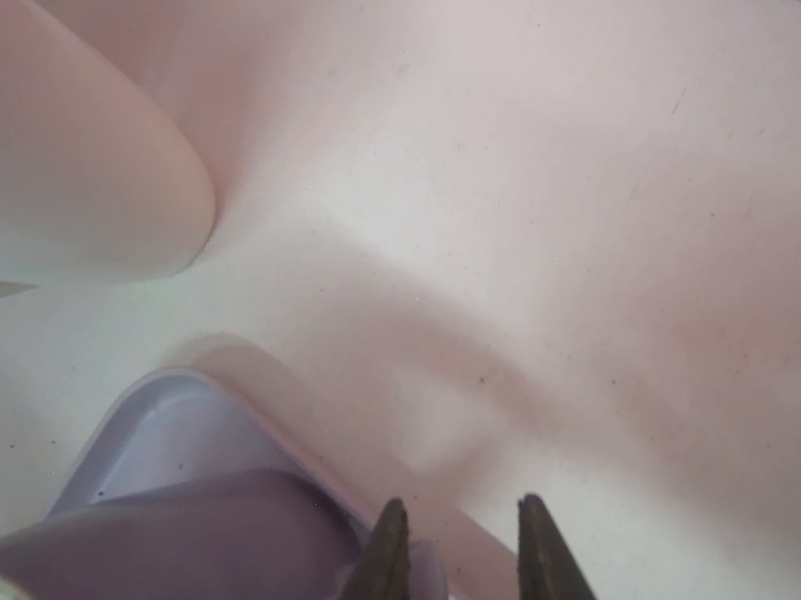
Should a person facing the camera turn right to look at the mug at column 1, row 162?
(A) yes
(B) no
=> (A) yes
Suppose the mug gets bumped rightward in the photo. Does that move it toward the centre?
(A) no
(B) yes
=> (B) yes
